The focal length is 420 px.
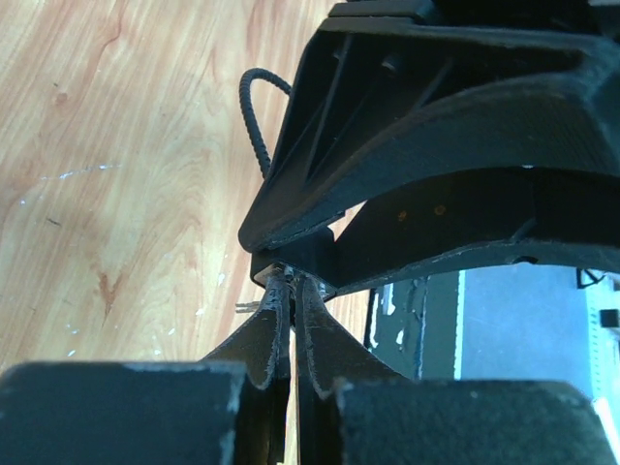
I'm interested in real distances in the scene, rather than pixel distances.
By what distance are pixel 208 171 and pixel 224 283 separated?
7.6 centimetres

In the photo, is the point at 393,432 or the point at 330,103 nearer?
the point at 393,432

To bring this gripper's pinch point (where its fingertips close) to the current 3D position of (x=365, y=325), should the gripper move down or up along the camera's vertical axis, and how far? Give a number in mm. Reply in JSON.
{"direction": "down", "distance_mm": 58}

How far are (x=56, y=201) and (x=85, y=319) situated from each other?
6.5 cm

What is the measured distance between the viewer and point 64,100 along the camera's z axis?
0.768 ft

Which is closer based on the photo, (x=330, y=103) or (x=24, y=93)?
(x=330, y=103)

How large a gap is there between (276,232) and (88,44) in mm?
201

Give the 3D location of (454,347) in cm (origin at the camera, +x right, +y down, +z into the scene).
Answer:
(14.4, 11.4, 41.9)

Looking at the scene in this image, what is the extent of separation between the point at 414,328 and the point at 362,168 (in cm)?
31.2

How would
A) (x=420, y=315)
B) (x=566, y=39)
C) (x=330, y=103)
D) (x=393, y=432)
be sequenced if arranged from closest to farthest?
(x=393, y=432), (x=566, y=39), (x=330, y=103), (x=420, y=315)

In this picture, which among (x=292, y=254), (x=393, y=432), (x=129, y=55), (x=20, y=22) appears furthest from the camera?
(x=129, y=55)

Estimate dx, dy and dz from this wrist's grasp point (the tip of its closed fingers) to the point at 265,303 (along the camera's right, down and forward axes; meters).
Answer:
(-0.006, 0.000, -0.036)

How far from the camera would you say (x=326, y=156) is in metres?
0.131

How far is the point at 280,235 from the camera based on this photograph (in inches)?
5.43

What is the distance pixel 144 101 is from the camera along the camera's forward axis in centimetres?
26.5

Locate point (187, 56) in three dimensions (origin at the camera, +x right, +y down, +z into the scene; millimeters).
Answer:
(-86, -123, 291)

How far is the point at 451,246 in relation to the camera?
0.447 ft

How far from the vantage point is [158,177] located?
0.261m

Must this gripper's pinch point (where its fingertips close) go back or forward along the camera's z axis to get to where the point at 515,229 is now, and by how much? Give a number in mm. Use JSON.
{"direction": "back", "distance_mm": 26}

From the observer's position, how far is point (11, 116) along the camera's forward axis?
21.6 cm

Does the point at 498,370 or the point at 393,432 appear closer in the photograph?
the point at 393,432

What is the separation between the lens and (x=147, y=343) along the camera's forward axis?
0.238 meters

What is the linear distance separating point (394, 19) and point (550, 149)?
53mm

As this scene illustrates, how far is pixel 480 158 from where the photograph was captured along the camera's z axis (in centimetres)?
8.8

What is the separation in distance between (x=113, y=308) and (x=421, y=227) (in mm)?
176

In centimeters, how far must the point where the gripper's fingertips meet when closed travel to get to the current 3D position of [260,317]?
4.7

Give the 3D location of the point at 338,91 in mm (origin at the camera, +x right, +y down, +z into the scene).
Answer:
(8, -42, 124)
